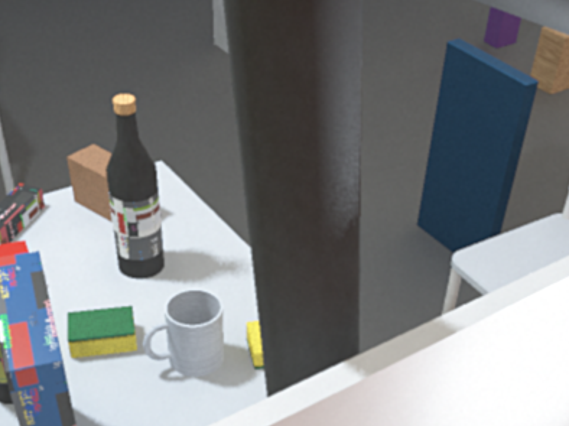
Of the pair the sponge located at [101, 331] and the surface at [302, 36], the one farther out is the sponge located at [101, 331].
The straight-line distance between the sponge located at [101, 331] and the bottle located at [135, 198] is 0.7 ft.
The segment joining the surface at [149, 223] and the surface at [71, 302] has a length of 0.6 ft.
The 3D distance between the surface at [491, 200] and the surface at [302, 36] comes to 7.2 ft.
Checking the bottle located at [135, 198] against the surface at [308, 286], the one with less depth is the surface at [308, 286].
The surface at [71, 302] has a depth from the camera of 4.2 ft.
Along the camera's viewing axis, the surface at [491, 200] is 8.3 ft out.
